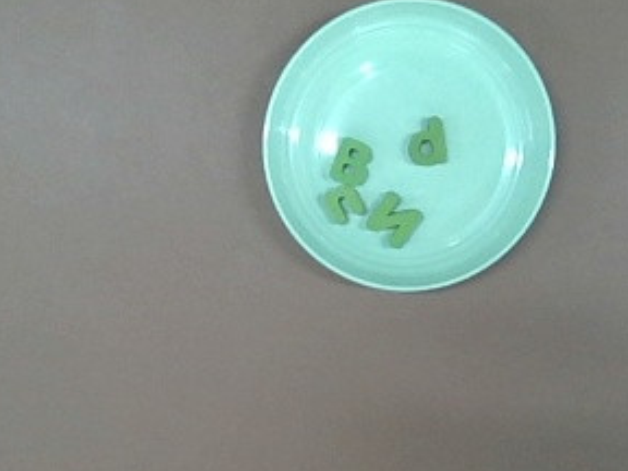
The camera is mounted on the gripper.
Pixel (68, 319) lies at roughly 25 in from the camera.
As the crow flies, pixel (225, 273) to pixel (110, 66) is 7 in.
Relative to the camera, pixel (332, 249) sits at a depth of 24 in.
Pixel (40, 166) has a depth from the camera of 24 in.
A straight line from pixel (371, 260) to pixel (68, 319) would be 9 in long.
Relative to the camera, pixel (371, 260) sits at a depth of 24 in.
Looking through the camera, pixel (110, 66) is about 24 in away.
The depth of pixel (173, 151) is 24 in.
